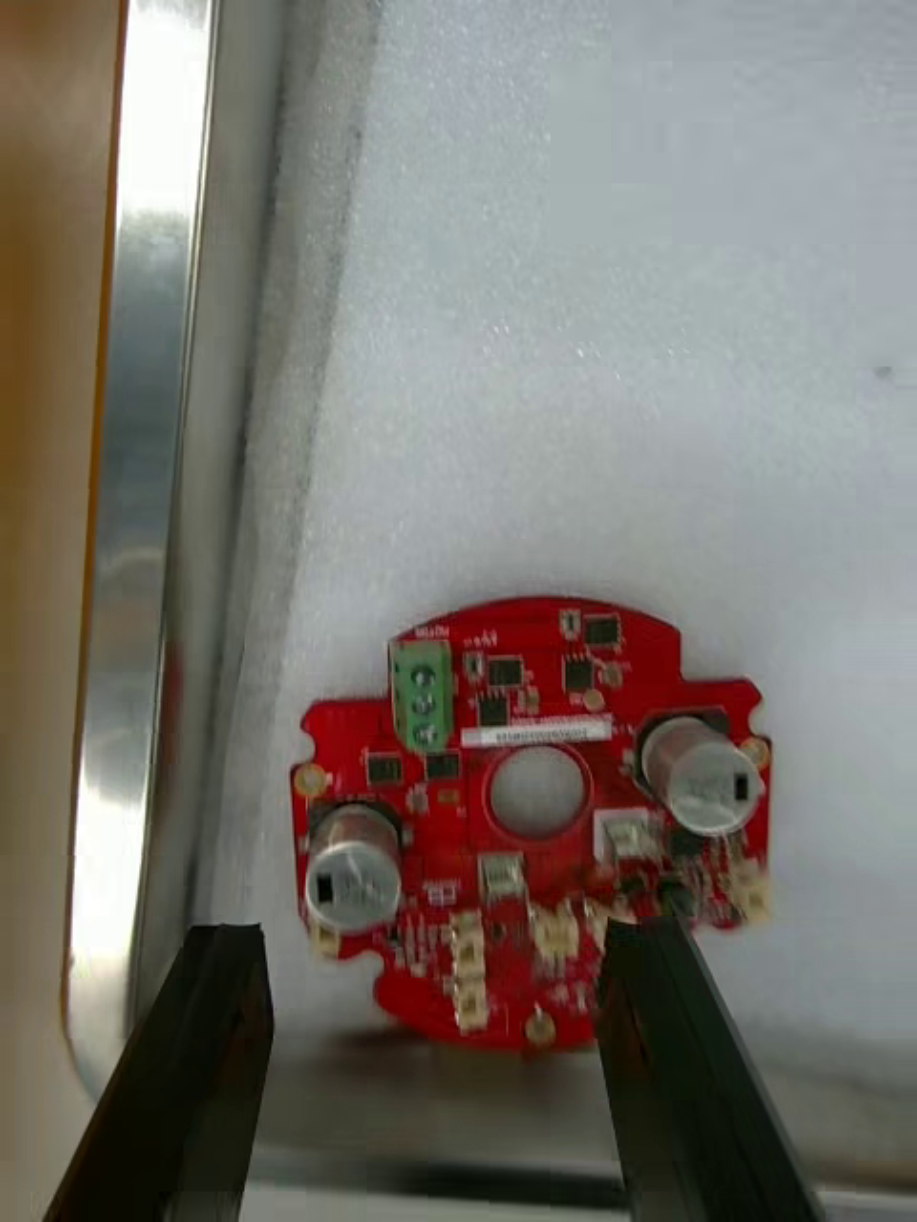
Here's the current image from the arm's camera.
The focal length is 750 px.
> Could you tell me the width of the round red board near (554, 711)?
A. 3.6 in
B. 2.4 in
A.
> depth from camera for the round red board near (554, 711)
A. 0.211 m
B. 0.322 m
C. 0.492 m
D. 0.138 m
D.
